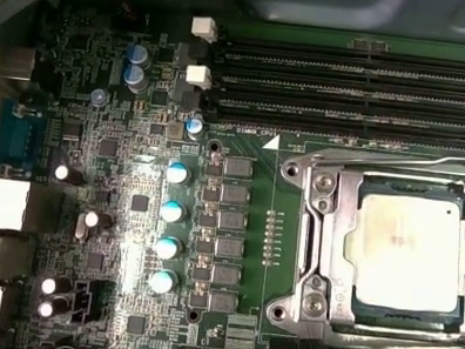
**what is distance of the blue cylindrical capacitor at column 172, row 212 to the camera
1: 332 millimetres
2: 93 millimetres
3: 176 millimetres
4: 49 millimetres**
3

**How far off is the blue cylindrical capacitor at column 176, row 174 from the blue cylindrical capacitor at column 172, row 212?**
14 millimetres

